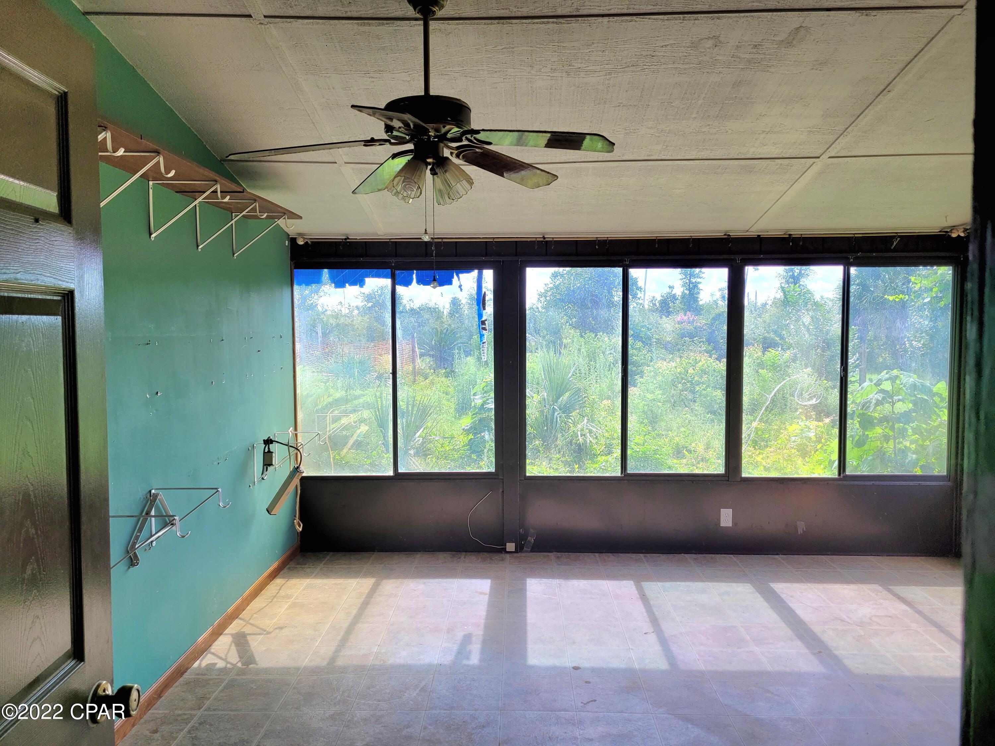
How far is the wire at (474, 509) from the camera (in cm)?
513.3
